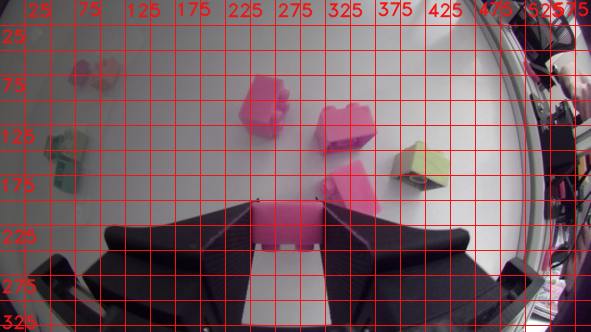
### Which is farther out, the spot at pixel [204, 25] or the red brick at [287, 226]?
spot at pixel [204, 25]

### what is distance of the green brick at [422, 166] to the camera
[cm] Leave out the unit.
10.8

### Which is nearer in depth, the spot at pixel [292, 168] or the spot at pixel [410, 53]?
spot at pixel [292, 168]

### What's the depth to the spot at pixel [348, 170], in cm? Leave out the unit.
11.0

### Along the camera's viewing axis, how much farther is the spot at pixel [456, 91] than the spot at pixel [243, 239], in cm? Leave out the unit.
8.5

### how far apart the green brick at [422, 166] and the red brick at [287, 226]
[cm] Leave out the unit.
8.8

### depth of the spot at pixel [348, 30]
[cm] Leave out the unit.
17.7

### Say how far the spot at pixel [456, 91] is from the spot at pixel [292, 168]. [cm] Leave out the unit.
18.7

